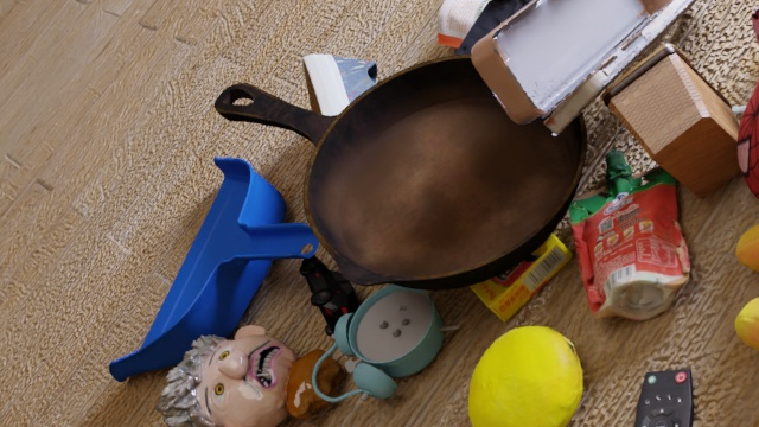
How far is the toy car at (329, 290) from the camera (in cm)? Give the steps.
Opposite edges: (301, 260), (335, 329)
Real span ≈ 6.5 cm
Span in pixels = √((335 − 301)² + (329 − 260)²) = 77 px
Focal length ≈ 1090 px
Distance from the camera = focal length × real span ÷ span in pixels = 1090 × 6.5 ÷ 77 = 92.0 cm
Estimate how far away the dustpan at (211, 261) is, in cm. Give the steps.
Opposite edges: (238, 157), (122, 381)
Real span ≈ 23.4 cm
Span in pixels = √((238 − 122)² + (381 − 157)²) = 252 px
Distance from the camera = focal length × real span ÷ span in pixels = 1090 × 23.4 ÷ 252 = 101.2 cm
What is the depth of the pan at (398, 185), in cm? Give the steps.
Opposite edges: (216, 101), (578, 181)
Real span ≈ 30.3 cm
Span in pixels = √((578 − 216)² + (181 − 101)²) = 371 px
Distance from the camera = focal length × real span ÷ span in pixels = 1090 × 30.3 ÷ 371 = 89.0 cm
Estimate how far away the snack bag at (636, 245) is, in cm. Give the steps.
Opposite edges: (613, 149), (643, 321)
Real span ≈ 12.9 cm
Span in pixels = √((643 − 613)² + (321 − 149)²) = 175 px
Distance from the camera = focal length × real span ÷ span in pixels = 1090 × 12.9 ÷ 175 = 80.3 cm
